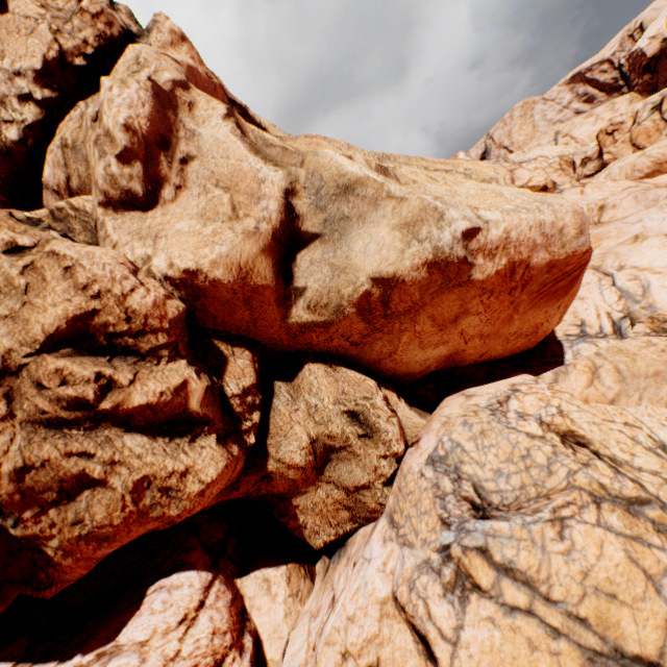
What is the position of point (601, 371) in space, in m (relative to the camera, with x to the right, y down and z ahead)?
(6.79, 0.96, 8.44)

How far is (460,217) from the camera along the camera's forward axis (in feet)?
20.5

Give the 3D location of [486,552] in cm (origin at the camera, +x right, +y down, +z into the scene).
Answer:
(261, 375, 570)

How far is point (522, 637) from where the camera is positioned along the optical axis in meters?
5.24

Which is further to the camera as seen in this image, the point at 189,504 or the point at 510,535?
the point at 189,504

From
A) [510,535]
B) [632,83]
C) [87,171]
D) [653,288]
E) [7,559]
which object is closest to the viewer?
[510,535]

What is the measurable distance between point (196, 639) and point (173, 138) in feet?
38.2

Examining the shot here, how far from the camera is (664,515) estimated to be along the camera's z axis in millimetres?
5789

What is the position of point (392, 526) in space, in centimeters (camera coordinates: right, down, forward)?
(131, 431, 743)

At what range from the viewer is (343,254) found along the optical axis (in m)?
7.20

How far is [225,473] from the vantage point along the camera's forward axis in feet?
23.2

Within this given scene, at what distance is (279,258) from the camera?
7363 mm

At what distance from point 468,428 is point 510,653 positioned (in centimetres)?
361

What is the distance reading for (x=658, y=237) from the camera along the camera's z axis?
37.0 feet

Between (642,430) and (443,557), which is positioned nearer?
(443,557)

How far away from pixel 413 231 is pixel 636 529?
21.1 ft

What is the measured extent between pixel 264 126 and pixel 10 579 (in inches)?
728

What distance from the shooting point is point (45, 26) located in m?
9.75

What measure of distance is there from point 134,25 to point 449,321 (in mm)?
16056

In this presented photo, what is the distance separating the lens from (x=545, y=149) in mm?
51062

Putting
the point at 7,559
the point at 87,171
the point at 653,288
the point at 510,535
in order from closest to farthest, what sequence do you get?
1. the point at 510,535
2. the point at 7,559
3. the point at 87,171
4. the point at 653,288

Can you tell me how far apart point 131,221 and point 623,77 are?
108m

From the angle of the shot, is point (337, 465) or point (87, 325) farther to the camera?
point (337, 465)
